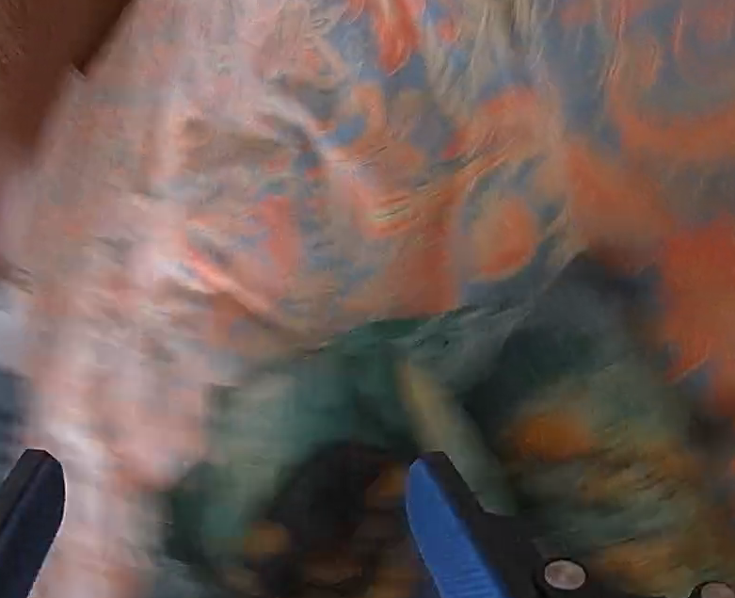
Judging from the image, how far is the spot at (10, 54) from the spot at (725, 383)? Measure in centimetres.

About 173.3 cm.

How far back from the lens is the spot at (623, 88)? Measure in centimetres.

About 20.0 cm.

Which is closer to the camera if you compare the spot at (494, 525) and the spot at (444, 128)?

The spot at (494, 525).

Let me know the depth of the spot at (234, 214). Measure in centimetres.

About 44.5 cm.

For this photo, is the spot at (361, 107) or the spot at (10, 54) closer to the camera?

The spot at (361, 107).

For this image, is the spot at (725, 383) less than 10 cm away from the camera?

Nope.

